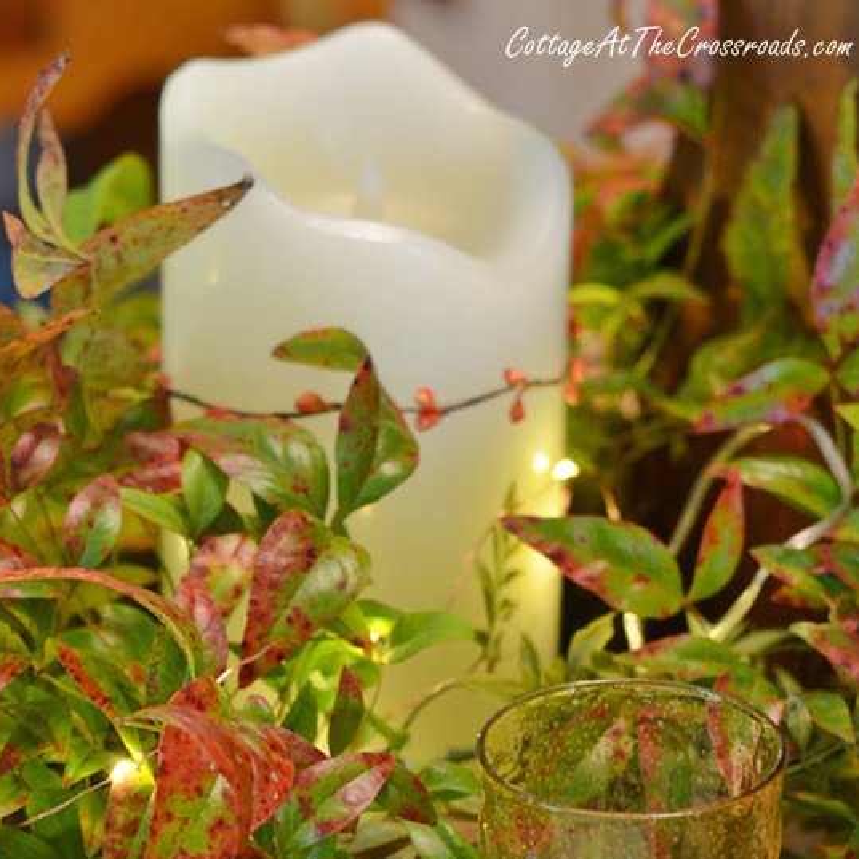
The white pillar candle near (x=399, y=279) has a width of 0.110 m.
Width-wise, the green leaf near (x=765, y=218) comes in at 0.018 m.
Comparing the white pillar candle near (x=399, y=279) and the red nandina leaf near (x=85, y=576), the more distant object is the white pillar candle.
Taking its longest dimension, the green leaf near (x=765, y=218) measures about 0.061 m.
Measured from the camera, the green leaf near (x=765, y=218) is 0.864 m away.
